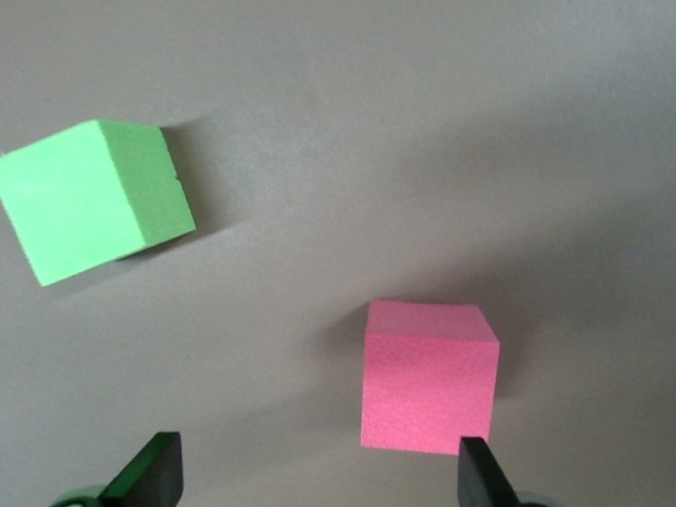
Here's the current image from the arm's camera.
(1) Should I advise someone starting from the pink foam cube located at (432,355) to search to the right in the image for the green cube located at (91,195)?
Solution: no
(2) With the photo rotated by one half turn, is the pink foam cube located at (432,355) to the left or right of the green cube located at (91,195)?
Solution: left
(3) If someone viewed this photo upside down, would the pink foam cube located at (432,355) look lower than the green cube located at (91,195) to them?
Solution: no
